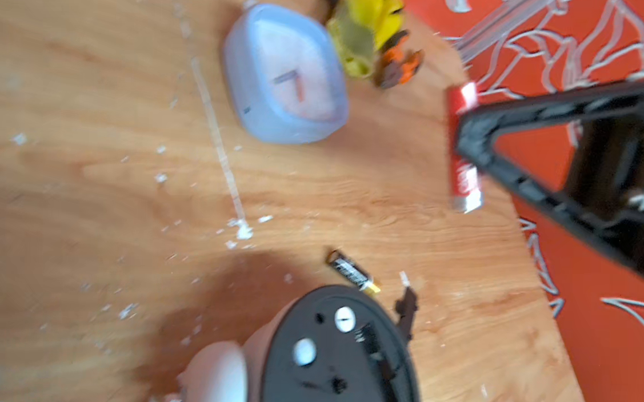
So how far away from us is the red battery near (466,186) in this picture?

15.5 centimetres.

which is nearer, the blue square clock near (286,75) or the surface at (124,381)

The surface at (124,381).

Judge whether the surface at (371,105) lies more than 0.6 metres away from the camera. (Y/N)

N.

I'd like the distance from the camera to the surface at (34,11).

23.0 centimetres.

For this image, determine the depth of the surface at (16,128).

20.1 centimetres.

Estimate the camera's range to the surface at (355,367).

21.1 centimetres.

